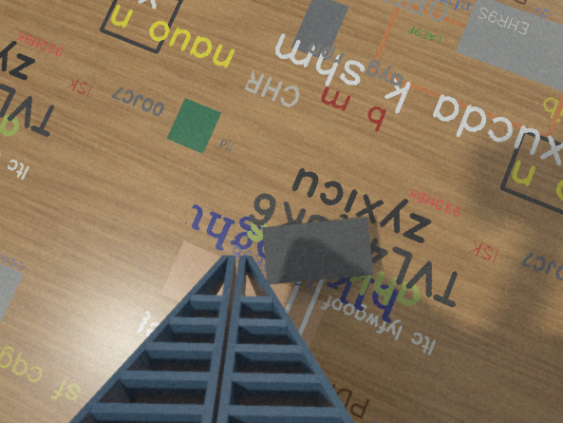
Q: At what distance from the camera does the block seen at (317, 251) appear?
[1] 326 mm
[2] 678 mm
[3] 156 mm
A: [3] 156 mm
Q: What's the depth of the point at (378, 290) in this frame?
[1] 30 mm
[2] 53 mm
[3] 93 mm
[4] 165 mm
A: [4] 165 mm
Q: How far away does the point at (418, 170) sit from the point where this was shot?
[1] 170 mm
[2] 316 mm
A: [1] 170 mm
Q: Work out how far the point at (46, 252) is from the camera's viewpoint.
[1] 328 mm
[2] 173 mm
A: [2] 173 mm
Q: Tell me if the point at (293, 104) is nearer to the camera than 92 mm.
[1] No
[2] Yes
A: [1] No
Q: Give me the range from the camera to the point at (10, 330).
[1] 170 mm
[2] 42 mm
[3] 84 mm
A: [1] 170 mm
